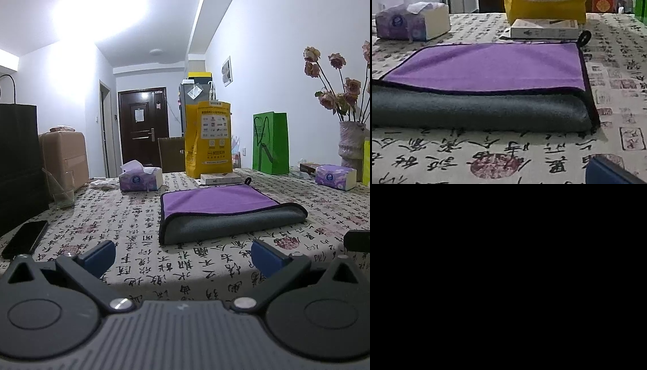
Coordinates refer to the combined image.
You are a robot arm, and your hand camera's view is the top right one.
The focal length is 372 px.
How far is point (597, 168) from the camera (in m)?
0.121
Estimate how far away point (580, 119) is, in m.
0.339
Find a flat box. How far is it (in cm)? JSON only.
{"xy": [545, 28], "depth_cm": 69.5}
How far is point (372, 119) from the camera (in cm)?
38.8
